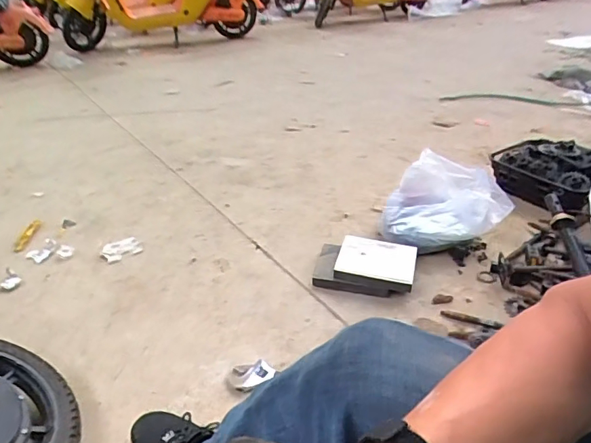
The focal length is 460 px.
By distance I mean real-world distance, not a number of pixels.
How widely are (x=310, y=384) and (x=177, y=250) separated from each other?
0.914 meters

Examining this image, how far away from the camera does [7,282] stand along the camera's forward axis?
3.734 ft

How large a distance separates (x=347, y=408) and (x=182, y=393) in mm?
560

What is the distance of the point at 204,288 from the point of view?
116.9cm

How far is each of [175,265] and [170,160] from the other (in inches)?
26.23

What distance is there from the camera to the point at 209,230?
135.5 cm

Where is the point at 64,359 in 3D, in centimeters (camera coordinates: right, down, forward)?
(-46.6, 27.8, 92.8)

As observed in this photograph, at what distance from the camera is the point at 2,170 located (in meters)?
1.683

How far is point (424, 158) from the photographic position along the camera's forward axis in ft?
4.337

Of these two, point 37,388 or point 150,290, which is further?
point 150,290

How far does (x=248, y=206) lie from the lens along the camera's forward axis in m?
1.470

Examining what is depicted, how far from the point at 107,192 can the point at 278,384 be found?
1.274 m

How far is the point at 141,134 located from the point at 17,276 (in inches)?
40.71

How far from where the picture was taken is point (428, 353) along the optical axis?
0.380 m

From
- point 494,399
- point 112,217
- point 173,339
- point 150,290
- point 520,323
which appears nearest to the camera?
point 494,399

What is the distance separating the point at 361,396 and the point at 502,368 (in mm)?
120

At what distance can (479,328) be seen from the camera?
38.82 inches

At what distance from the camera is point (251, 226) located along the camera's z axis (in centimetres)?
136.7

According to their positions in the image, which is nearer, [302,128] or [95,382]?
[95,382]

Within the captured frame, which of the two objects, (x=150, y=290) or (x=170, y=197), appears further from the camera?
(x=170, y=197)

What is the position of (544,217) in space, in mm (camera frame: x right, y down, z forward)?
(733, -13, 1353)

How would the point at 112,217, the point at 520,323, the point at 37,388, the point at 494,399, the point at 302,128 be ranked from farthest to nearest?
1. the point at 302,128
2. the point at 112,217
3. the point at 37,388
4. the point at 520,323
5. the point at 494,399

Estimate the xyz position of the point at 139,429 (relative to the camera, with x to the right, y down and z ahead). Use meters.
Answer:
(-0.254, 0.337, 0.746)
